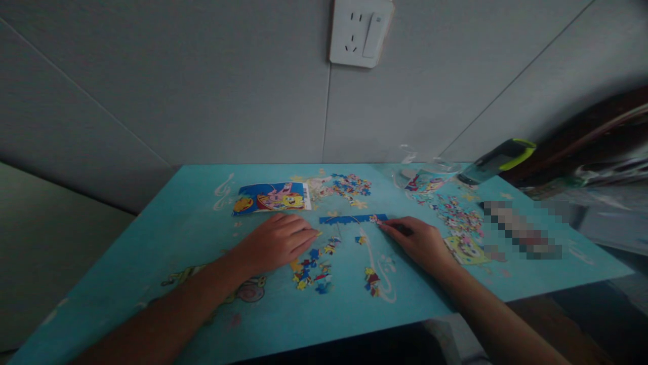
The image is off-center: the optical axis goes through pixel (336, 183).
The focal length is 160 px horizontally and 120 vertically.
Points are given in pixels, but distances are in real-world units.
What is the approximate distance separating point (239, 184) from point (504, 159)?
0.659 m

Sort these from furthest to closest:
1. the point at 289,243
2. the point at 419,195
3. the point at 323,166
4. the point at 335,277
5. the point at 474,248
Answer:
the point at 323,166 > the point at 419,195 > the point at 474,248 > the point at 335,277 > the point at 289,243

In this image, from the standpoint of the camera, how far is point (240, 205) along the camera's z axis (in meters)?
0.332

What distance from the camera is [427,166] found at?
361 mm

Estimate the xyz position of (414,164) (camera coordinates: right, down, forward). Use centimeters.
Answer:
(23.0, -7.3, 46.3)

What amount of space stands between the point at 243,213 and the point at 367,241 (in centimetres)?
26.0

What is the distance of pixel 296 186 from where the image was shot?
0.386m

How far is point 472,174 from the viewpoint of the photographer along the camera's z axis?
1.688ft

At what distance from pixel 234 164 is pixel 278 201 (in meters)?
0.235

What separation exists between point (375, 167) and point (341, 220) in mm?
264

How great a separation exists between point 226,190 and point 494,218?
691 mm

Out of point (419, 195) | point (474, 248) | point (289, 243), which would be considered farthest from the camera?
point (419, 195)

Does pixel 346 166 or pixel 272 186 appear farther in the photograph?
pixel 346 166

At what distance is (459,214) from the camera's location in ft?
1.273

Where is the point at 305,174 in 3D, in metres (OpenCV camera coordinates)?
(-0.087, -0.033, 0.441)

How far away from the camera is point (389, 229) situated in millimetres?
315

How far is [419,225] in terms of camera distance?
28.3 centimetres

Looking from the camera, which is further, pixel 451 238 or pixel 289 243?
pixel 451 238

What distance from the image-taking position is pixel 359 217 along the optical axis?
348 mm

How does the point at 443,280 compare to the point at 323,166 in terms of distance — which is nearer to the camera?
the point at 443,280

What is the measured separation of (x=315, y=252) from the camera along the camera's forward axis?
0.283 meters

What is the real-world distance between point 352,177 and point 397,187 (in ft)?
0.425

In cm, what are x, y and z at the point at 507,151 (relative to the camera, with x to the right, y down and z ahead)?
(41.2, -10.1, 37.8)
